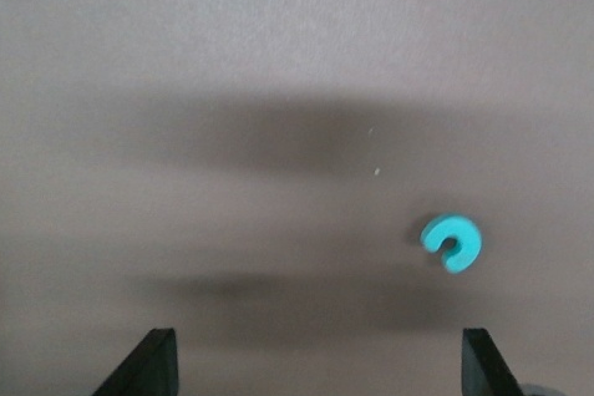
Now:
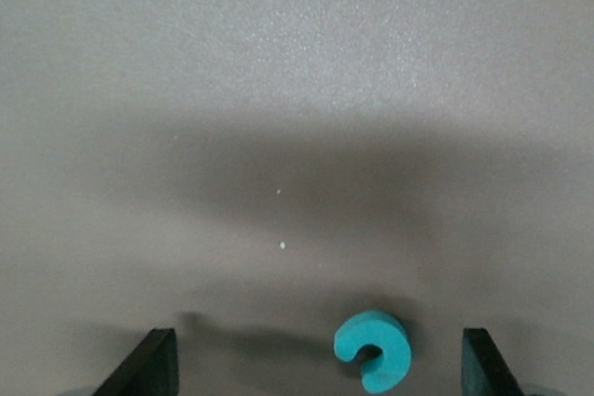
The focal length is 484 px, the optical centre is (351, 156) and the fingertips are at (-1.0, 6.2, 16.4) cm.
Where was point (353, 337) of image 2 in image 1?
[436, 233]
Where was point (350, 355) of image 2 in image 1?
[436, 247]
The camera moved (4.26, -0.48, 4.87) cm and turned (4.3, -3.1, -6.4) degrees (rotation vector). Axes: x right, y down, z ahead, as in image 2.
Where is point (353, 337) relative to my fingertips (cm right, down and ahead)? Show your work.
In image 1: (436, 233)
Lens distortion: small
With the camera's turn undone = (436, 233) rotated by (-4.3, 3.1, 6.4) degrees = (453, 283)
Parallax in x = 453 - 353 = 100 px
Pixels from centre = 453 - 351 = 102 px
Depth = (focal length * move right - pixels from centre * move ahead) / parallax = (484 * 4.26 - 102 * 4.87) / 100 = (2061.84 - 496.74) / 100 = 1565.1 / 100 = 15.7 cm
Right of the camera = (x - centre x) * depth / focal length = (353 - 351) * 15.7 / 484 = 0.1 cm
Down from the camera = (y - centre y) * depth / focal length = (337 - 156) * 15.7 / 484 = 5.9 cm
Offset = (right, down, depth) - fingertips = (0.1, 5.9, 15.7) - (-1.0, 6.2, 16.4) = (1.1, -0.3, -0.7) cm
Between the fingers? yes
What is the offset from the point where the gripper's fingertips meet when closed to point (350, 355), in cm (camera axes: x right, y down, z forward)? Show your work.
In image 1: (436, 247)
Lens distortion: small
With the camera's turn undone = (436, 247) rotated by (-4.3, 3.1, 6.4) degrees = (452, 297)
Parallax in x = 452 - 350 = 102 px
Pixels from centre = 452 - 351 = 101 px
Depth = (focal length * move right - pixels from centre * move ahead) / parallax = (484 * 4.26 - 101 * 4.87) / 102 = (2061.84 - 491.87) / 102 = 1569.97 / 102 = 15.4 cm
Right of the camera = (x - centre x) * depth / focal length = (350 - 351) * 15.4 / 484 = 0.0 cm
Down from the camera = (y - centre y) * depth / focal length = (355 - 156) * 15.4 / 484 = 6.3 cm
Offset = (right, down, depth) - fingertips = (0.0, 6.3, 15.4) - (-1.0, 6.2, 16.4) = (1.0, 0.1, -1.0) cm
Between the fingers? yes
